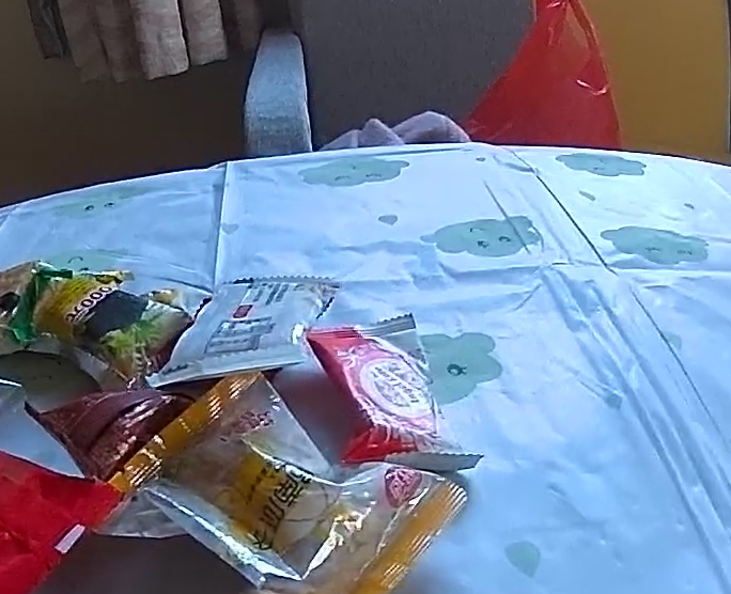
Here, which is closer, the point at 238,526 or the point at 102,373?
the point at 238,526

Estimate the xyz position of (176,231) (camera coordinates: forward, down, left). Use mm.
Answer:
(393, -43, 113)

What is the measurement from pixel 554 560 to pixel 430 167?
312 mm

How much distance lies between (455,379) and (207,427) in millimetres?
107

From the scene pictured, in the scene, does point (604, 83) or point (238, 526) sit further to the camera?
point (604, 83)

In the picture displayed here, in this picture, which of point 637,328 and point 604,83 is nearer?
point 637,328

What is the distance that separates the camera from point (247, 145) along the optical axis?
2.129 feet

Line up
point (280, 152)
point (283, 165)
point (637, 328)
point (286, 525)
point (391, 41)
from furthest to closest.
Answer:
point (391, 41), point (280, 152), point (283, 165), point (637, 328), point (286, 525)

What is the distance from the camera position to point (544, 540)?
0.194 metres

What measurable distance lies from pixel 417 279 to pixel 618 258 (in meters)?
0.116

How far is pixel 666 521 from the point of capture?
0.650 feet

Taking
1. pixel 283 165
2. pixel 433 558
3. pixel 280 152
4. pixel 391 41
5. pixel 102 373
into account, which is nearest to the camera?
pixel 433 558

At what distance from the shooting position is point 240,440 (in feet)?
0.627

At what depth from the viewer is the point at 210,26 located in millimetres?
1043

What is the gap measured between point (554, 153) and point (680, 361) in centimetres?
25.0

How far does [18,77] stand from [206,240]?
3.870 ft

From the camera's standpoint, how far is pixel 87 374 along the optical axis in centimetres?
28.1

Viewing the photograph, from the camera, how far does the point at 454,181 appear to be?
428mm

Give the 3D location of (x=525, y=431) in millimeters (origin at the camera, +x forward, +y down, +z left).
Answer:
(238, 47, -60)

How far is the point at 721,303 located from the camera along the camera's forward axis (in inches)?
12.33

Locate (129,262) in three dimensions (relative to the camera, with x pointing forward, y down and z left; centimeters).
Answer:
(36.5, -2.4, 13.3)

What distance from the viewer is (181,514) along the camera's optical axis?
0.547ft

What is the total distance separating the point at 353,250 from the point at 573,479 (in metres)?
0.180
